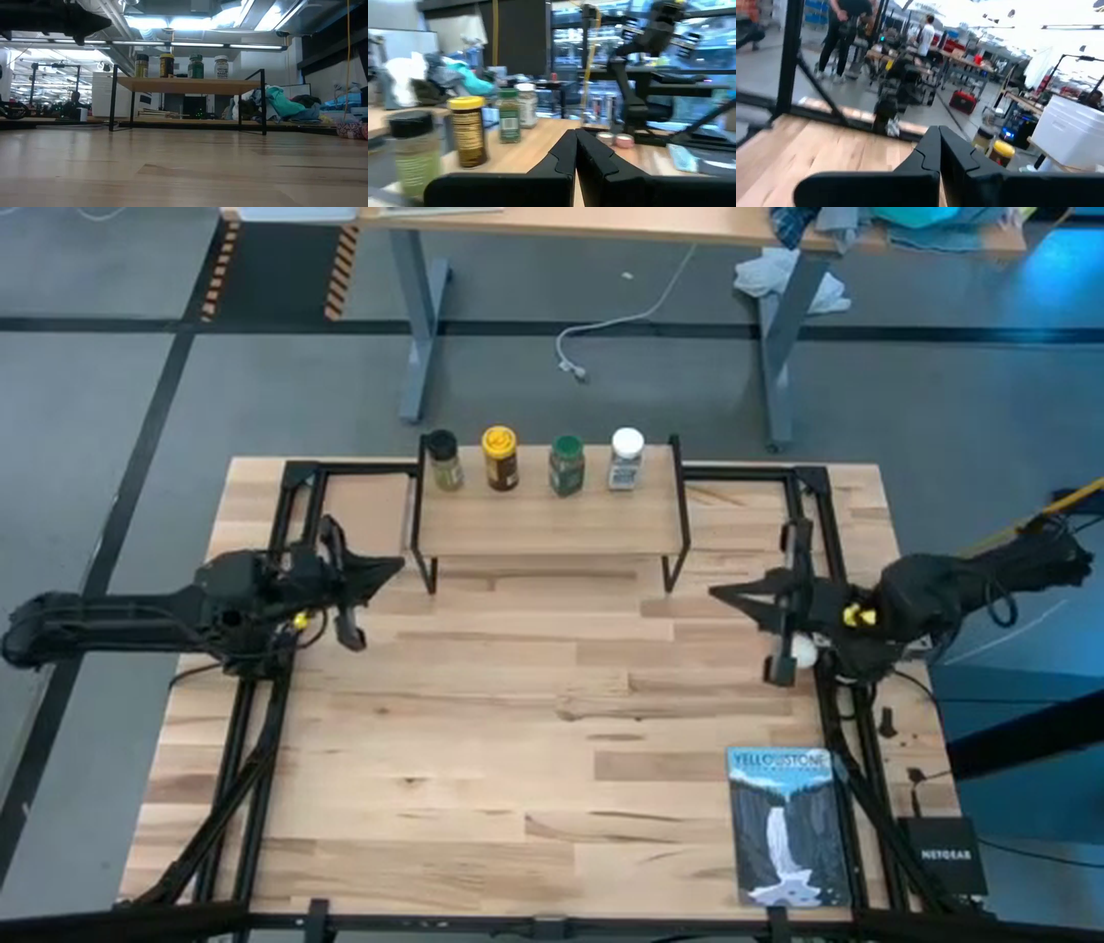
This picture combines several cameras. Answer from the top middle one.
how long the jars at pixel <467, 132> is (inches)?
4.3 inches
